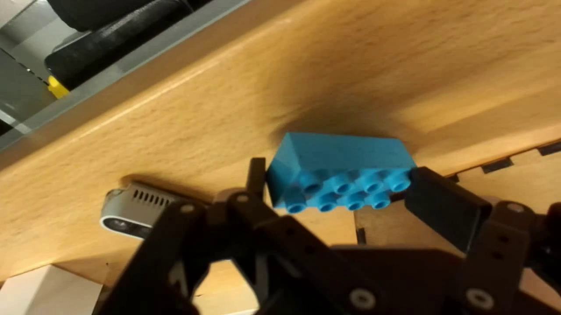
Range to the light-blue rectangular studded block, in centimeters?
13.3 cm

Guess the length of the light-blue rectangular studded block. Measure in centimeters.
6.5 cm

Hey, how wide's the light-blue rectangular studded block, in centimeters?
3.3 cm

